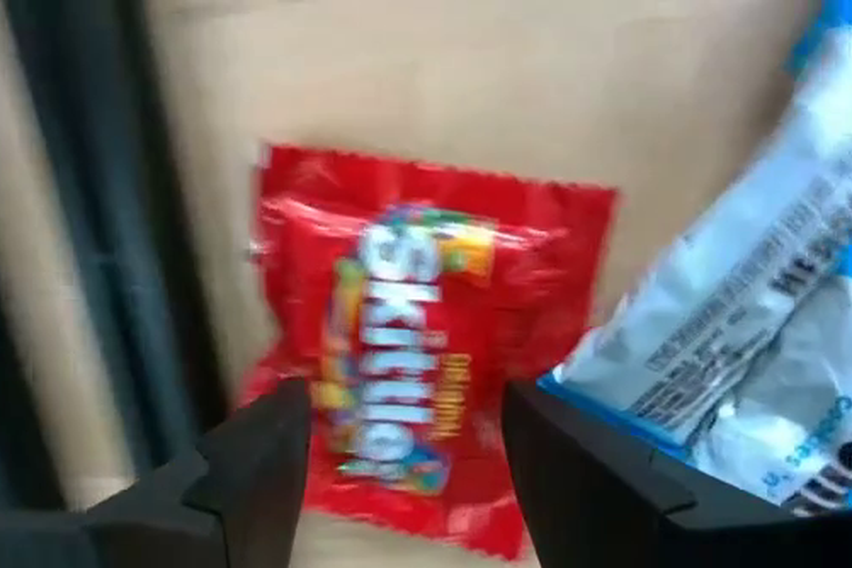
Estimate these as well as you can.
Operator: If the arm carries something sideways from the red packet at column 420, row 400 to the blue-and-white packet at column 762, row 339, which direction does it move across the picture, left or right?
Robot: Right.
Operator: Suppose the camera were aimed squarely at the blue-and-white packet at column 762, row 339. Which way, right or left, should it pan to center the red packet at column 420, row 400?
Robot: Left.
